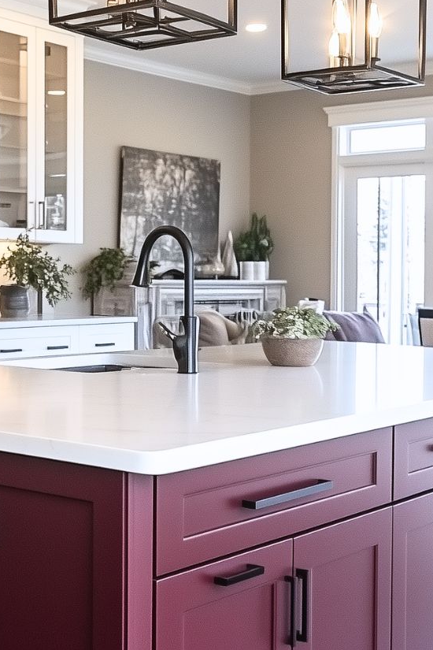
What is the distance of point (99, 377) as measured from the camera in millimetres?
2659

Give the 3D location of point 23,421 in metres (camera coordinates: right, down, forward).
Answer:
(-0.34, 0.17, 1.89)

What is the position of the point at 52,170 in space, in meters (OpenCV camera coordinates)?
(-0.99, -0.93, 6.48)

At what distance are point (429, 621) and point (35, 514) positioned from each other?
1103 mm

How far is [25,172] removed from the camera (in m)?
6.30

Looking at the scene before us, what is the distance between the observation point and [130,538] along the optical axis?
163cm

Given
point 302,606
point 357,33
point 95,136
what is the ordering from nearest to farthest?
point 302,606
point 357,33
point 95,136

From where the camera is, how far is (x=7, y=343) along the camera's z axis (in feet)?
19.1

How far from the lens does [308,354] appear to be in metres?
3.13

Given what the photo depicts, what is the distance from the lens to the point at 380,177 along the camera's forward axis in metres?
8.95

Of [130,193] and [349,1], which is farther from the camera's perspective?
[130,193]

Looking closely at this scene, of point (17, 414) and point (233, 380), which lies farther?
point (233, 380)

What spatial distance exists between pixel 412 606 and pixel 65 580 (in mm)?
972

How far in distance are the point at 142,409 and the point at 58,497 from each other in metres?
0.40

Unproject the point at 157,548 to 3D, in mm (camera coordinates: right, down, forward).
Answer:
(-92, 350, 1687)

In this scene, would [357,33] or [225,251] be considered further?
[225,251]

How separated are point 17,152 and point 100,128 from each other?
168 cm

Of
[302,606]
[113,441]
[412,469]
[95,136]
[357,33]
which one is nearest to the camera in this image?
[113,441]

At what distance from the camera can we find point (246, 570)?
186 cm

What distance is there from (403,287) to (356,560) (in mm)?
6918

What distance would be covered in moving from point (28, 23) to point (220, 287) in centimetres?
281

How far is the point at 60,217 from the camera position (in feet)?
21.5

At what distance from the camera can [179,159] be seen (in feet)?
28.2
